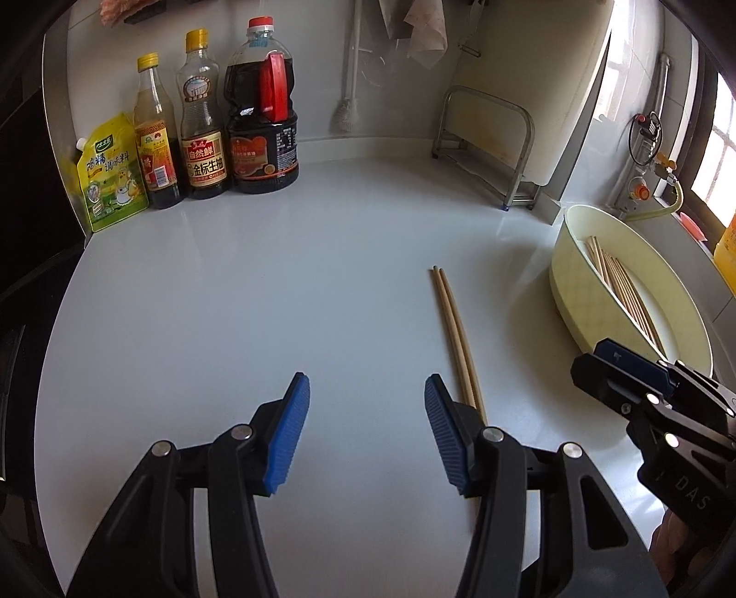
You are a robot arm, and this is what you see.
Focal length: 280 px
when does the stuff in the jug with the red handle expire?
Can't tell the expiry date from this photo.

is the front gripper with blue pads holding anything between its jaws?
no, the jaws are open and empty

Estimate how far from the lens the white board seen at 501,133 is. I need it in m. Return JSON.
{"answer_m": 0.343}

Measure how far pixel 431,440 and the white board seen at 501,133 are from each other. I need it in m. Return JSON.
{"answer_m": 0.436}

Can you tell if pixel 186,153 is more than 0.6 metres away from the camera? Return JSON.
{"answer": false}

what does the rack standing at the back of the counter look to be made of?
shiny metal, maybe steel

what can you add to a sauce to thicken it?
a cornstarch slurry

